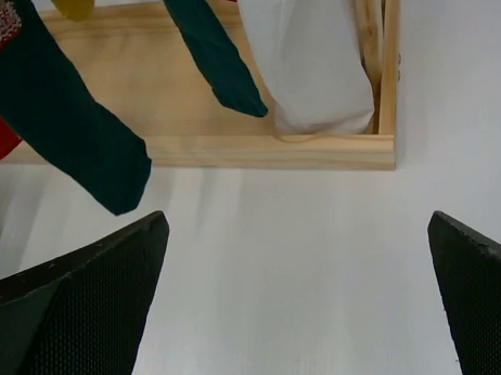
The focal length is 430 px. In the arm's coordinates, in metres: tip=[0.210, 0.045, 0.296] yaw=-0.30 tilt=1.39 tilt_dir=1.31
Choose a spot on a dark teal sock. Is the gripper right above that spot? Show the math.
Dark teal sock: at (14, 67)
Spot straight below the gripper: (366, 330)
Gap right in the picture ~ -0.199 m
Gap up in the picture ~ 0.134 m
Picture right, in the arm's axes = (cos(yaw), sin(yaw)) = (cos(-0.30), sin(-0.30)) = (0.955, -0.296)
Picture up, in the arm's axes = (-sin(yaw), cos(yaw)) = (0.296, 0.955)
Move = gap right * picture right + gap up * picture up = -0.199 * (0.955, -0.296) + 0.134 * (0.296, 0.955) = (-0.150, 0.187) m
Target = tip + move = (0.210, 0.045) + (-0.150, 0.187) = (0.060, 0.232) m
Distance to move = sqrt((-0.150)**2 + 0.187**2) = 0.240 m
Lined up (within 0.02 m)? 0.240 >= 0.02, so no
